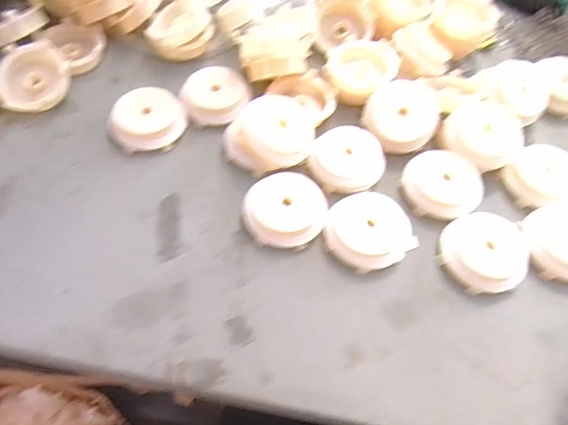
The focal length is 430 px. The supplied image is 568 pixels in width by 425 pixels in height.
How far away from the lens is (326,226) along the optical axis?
1.013ft

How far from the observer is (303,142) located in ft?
1.113

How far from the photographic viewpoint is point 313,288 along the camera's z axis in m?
0.293

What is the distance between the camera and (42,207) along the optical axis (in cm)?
30.8

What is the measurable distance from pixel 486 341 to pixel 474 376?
0.026m

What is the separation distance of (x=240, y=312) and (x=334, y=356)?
6.6 centimetres

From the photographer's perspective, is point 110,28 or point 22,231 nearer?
point 22,231

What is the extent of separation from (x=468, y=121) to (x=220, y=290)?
0.778ft

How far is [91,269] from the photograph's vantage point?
28.8 centimetres

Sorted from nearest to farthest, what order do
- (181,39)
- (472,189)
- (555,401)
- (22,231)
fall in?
(555,401)
(22,231)
(472,189)
(181,39)

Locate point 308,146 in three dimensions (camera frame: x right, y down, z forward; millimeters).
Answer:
(19, -52, 340)

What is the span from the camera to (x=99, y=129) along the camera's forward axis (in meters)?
0.351

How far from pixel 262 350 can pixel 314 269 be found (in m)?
0.067

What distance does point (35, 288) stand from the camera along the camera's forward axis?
0.915 feet

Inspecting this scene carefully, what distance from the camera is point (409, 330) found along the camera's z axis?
0.932ft

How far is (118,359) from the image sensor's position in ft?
0.847

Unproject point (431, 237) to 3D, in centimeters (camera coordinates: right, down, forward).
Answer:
(11.0, 1.9, 31.9)

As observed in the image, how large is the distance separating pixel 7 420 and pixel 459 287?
2.204 feet

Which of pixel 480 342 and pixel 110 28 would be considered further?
pixel 110 28

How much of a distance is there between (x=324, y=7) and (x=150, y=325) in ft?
1.108

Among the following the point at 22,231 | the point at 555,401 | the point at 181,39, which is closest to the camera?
the point at 555,401

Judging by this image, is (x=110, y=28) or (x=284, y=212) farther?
(x=110, y=28)

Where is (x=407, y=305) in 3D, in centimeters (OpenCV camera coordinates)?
(8.4, 6.3, 29.3)
